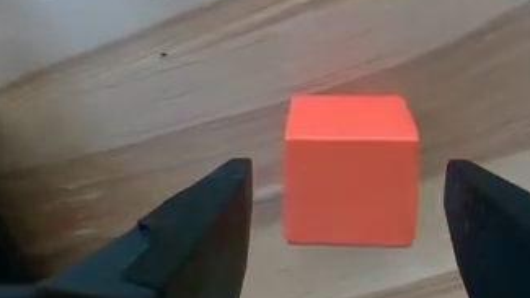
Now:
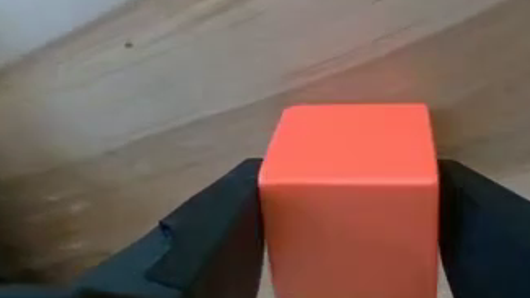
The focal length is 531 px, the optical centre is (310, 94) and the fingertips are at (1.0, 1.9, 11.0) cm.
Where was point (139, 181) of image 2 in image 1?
[149, 173]
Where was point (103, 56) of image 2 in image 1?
[138, 63]
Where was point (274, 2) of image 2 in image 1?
[289, 28]
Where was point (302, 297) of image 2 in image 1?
[309, 236]
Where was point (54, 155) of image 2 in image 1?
[78, 146]
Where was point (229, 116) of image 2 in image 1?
[237, 119]
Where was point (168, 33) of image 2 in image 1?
[198, 47]
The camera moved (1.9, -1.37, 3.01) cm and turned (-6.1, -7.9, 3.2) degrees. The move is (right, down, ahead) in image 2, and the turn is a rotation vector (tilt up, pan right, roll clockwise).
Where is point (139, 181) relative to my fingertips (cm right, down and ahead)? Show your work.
Match in image 1: (149, 173)
Lens distortion: small
With the camera's turn undone = (149, 173) rotated by (6.1, 7.9, -3.2) degrees = (230, 121)
Shift in x = 230 - 139 = 91 px
Pixels from centre = 230 - 310 = -80 px
Depth = (focal length * move right - pixels from centre * move ahead) / shift = (531 * 1.9 - (-80) * 3.01) / 91 = (1008.9 - (-240.8)) / 91 = 1249.7 / 91 = 13.7 cm
Right of the camera = (x - centre x) * depth / focal length = (139 - 310) * 13.7 / 531 = -4.4 cm
Down from the camera = (y - centre y) * depth / focal length = (181 - 94) * 13.7 / 531 = 2.2 cm
From the fingertips = (right, down, depth) - fingertips = (-4.4, 2.2, 13.7) - (1.0, 1.9, 11.0) = (-5.4, 0.3, 2.7) cm
Between the fingers? no
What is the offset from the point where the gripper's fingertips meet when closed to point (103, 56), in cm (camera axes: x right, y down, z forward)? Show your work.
Match in image 1: (138, 63)
Lens distortion: small
With the camera's turn undone = (138, 63) rotated by (6.1, 7.9, -3.2) degrees = (212, 15)
Shift in x = 212 - 103 = 109 px
Pixels from centre = 212 - 310 = -98 px
Depth = (focal length * move right - pixels from centre * move ahead) / shift = (531 * 1.9 - (-98) * 3.01) / 109 = (1008.9 - (-294.98)) / 109 = 1303.88 / 109 = 12.0 cm
Right of the camera = (x - centre x) * depth / focal length = (103 - 310) * 12.0 / 531 = -4.7 cm
Down from the camera = (y - centre y) * depth / focal length = (56 - 94) * 12.0 / 531 = -0.9 cm
From the fingertips = (right, down, depth) - fingertips = (-4.7, -0.9, 12.0) - (1.0, 1.9, 11.0) = (-5.7, -2.8, 1.0) cm
Between the fingers? no
